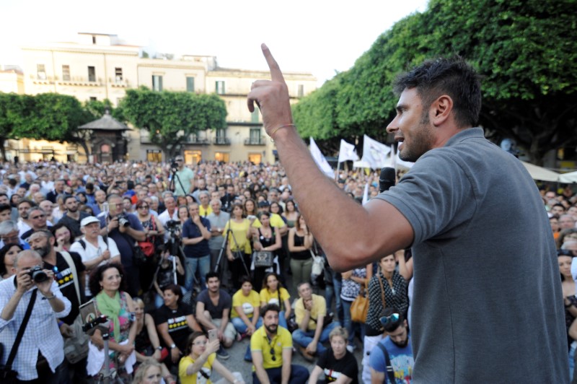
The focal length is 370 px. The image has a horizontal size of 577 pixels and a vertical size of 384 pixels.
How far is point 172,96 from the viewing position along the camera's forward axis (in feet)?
135

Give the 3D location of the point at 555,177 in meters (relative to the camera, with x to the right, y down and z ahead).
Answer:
(7.76, -0.43, 10.65)

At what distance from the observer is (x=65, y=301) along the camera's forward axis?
3.73 m

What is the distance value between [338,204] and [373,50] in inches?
741

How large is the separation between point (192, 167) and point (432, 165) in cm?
2596

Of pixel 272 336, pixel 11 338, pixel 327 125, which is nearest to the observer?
pixel 11 338

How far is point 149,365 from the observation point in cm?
385

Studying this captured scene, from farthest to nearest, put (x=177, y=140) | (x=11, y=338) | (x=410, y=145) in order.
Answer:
(x=177, y=140)
(x=11, y=338)
(x=410, y=145)

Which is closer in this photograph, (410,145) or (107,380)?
(410,145)

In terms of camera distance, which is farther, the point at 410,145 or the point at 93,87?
the point at 93,87

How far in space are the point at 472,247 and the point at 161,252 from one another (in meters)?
6.14

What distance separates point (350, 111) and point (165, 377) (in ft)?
64.4

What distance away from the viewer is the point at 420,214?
86 cm

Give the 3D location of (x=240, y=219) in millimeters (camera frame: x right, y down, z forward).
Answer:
(-983, 554, 7512)

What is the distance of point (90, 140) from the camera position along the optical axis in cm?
3788

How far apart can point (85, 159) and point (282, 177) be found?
35.3 m

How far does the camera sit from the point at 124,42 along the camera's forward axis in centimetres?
5491

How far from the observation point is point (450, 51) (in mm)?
11953

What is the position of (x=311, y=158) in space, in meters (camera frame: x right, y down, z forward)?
(0.07, -0.09, 1.03)

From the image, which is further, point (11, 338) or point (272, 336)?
point (272, 336)

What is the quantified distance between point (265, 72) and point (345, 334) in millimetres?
50899

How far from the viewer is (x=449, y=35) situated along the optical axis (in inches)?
460

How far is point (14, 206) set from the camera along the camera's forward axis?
7.64 m
